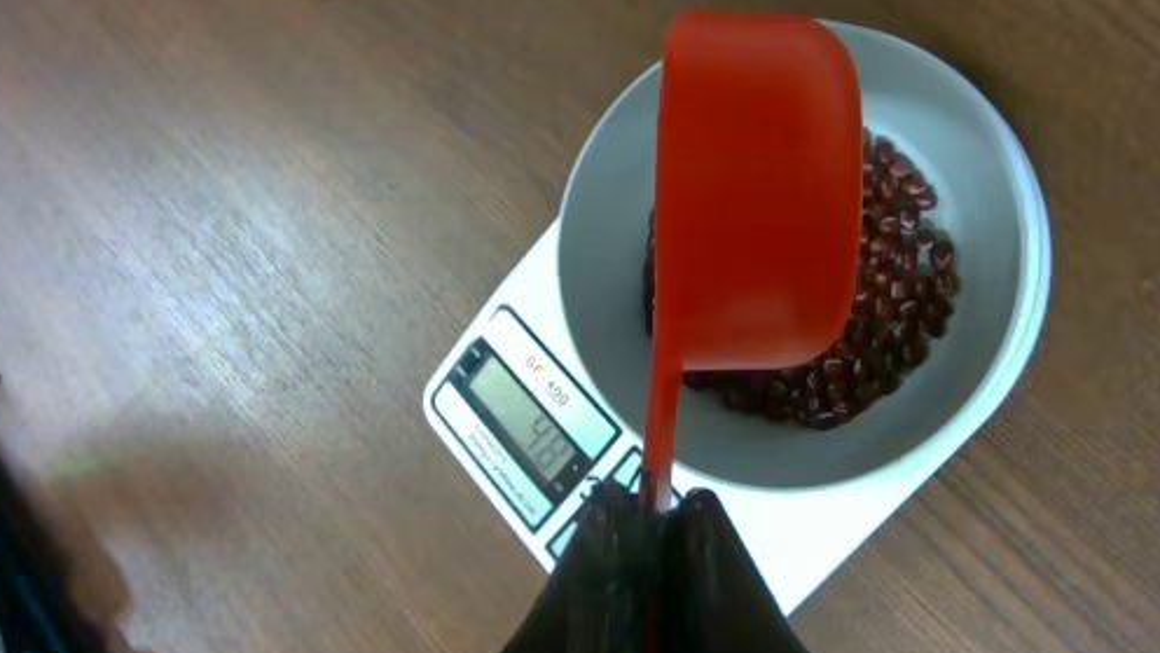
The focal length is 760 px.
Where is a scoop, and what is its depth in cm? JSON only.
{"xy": [761, 104], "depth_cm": 8.6}
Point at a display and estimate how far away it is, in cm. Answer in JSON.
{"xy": [532, 431], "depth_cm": 28.2}
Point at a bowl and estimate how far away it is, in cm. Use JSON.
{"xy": [927, 108], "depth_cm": 20.2}
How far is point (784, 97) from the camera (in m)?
0.087
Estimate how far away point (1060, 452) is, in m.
0.241
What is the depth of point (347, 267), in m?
0.342
